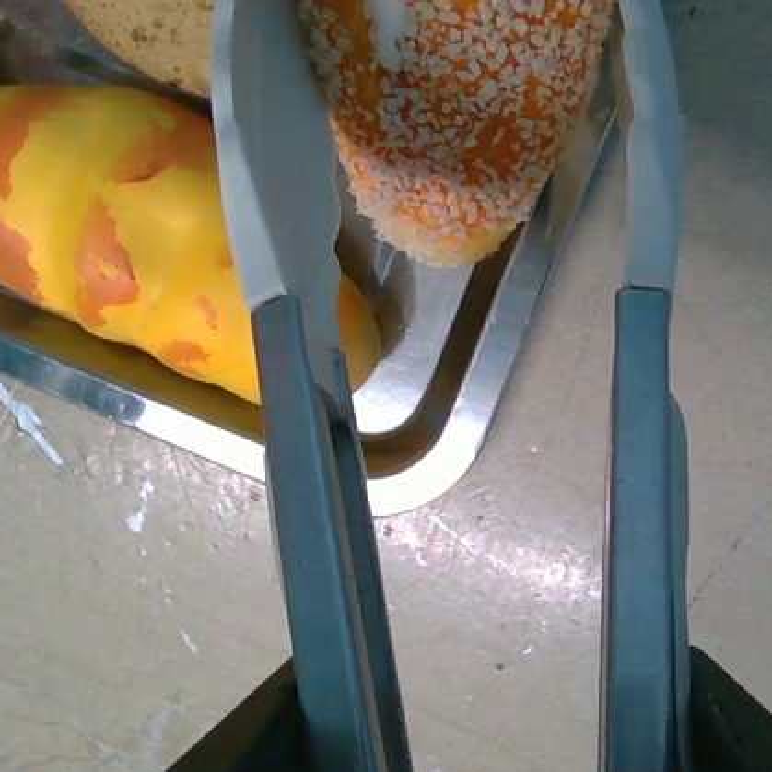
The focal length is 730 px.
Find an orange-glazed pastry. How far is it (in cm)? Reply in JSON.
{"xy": [78, 192], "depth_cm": 15.6}
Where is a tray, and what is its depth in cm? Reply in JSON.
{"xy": [452, 323], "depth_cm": 19.4}
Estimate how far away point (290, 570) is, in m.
0.080
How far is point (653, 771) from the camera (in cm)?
7.4
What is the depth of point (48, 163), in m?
0.156
